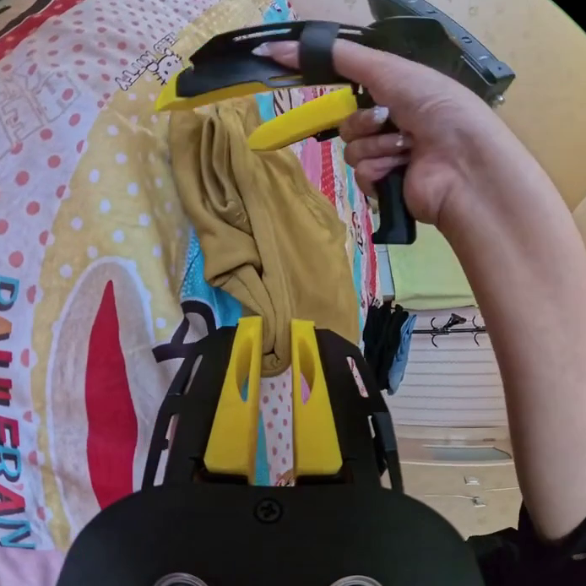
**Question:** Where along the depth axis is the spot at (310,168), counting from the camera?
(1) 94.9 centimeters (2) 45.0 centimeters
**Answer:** 2

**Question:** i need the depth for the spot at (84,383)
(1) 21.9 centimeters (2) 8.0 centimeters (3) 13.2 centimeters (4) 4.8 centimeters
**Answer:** 2

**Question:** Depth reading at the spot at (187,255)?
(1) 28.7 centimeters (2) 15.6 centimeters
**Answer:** 2

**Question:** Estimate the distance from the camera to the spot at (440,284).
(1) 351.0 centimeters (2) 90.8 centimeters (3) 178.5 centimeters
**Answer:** 3

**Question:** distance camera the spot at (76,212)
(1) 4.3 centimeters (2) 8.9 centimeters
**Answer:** 2

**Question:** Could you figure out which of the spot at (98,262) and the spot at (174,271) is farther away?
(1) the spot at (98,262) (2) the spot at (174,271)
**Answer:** 2

